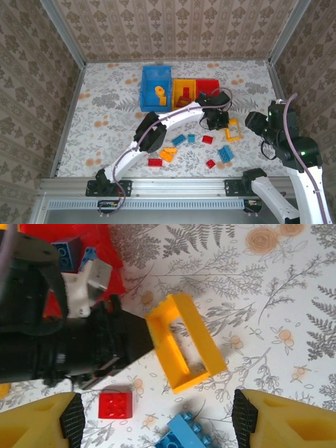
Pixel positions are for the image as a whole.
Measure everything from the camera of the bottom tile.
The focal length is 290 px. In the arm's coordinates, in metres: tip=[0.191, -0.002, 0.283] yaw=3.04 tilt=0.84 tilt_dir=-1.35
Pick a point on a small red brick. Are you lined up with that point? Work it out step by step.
Small red brick: pixel (114, 403)
Spot straight below the gripper: (233, 398)
Error right in the picture ≈ -0.145 m
Error up in the picture ≈ -0.004 m
Picture right, in the arm's axes = (cos(yaw), sin(yaw)) = (cos(3.04), sin(3.04)) = (-0.995, 0.101)
Picture up, in the arm's axes = (-sin(yaw), cos(yaw)) = (-0.101, -0.995)
Move = error right × picture right + error up × picture up = -0.145 × (-0.995, 0.101) + (-0.004) × (-0.101, -0.995) = (0.145, -0.011) m
Target = tip + move = (0.191, -0.002) + (0.145, -0.011) = (0.336, -0.013) m
Length of the move = √(0.145² + (-0.011)²) = 0.145 m
Lined up (within 0.02 m)? 0.145 ≥ 0.02, so no
